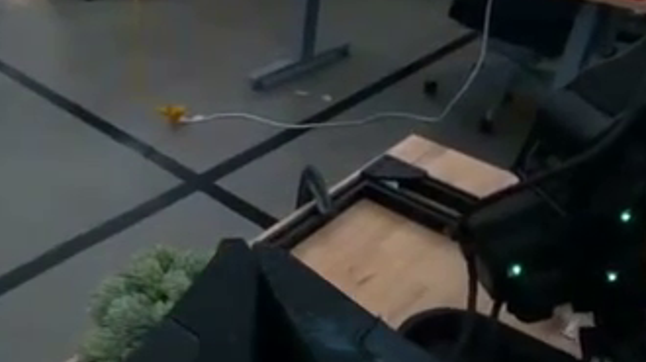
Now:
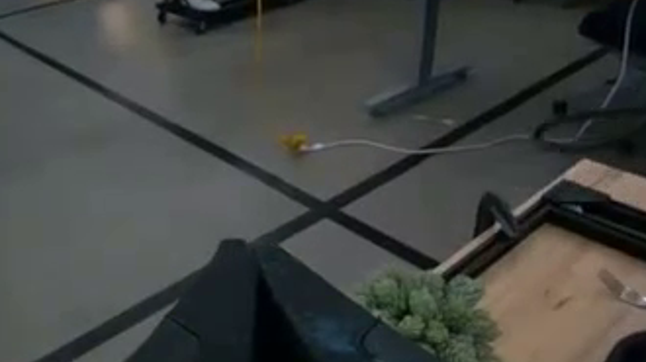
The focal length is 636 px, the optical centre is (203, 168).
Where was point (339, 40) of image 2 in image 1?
[229, 12]
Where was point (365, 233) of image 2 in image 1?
[235, 207]
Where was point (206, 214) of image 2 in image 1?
[78, 185]
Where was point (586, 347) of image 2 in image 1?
hidden
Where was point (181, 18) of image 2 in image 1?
out of view
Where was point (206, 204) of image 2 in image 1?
[79, 175]
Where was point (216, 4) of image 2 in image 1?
out of view
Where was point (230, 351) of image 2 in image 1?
on the gripper
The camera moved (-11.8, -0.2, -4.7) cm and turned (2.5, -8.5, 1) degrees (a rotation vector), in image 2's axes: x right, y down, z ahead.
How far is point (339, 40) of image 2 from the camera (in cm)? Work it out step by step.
Same point in image 1: (229, 12)
Lens distortion: small
Corrected for the turn = (229, 12) rotated by (-2.5, 8.5, -1) degrees = (322, 38)
Parallax in x = 322 - 339 = -17 px
Pixels from centre = 322 - 203 = 119 px
Depth = (focal length × move right - pixels from centre × move ahead) / parallax = (636 × (-11.8) - 119 × (-4.7)) / (-17) = (-7504.8 - (-559.3)) / (-17) = -6945.5 / (-17) = 408.6 cm
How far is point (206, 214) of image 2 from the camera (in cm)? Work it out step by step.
Same point in image 1: (78, 185)
Lens distortion: small
Corrected for the turn = (78, 185) rotated by (-2.5, 8.5, -1) degrees = (174, 214)
Parallax in x = 174 - 206 = -32 px
Pixels from centre = 174 - 203 = -29 px
Depth = (focal length × move right - pixels from centre × move ahead) / parallax = (636 × (-11.8) - (-29) × (-4.7)) / (-32) = (-7504.8 - 136.3) / (-32) = -7641.1 / (-32) = 238.8 cm
